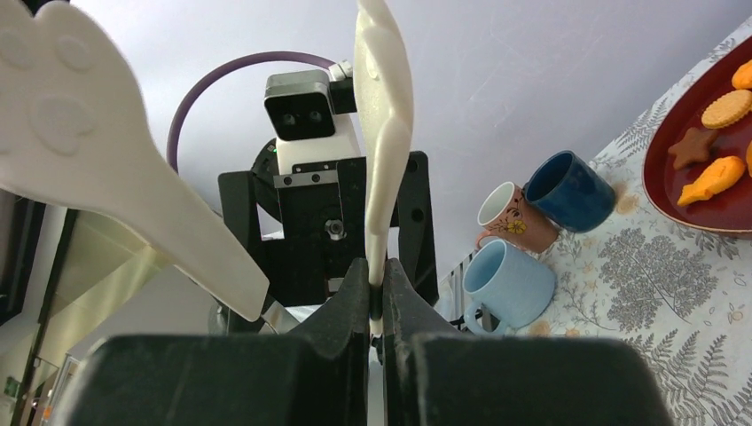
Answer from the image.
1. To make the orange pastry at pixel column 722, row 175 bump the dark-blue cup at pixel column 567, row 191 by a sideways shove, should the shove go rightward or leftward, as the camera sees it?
leftward
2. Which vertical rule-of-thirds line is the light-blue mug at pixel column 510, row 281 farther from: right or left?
left
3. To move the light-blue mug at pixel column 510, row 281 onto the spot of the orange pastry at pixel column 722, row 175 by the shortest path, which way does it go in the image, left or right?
right
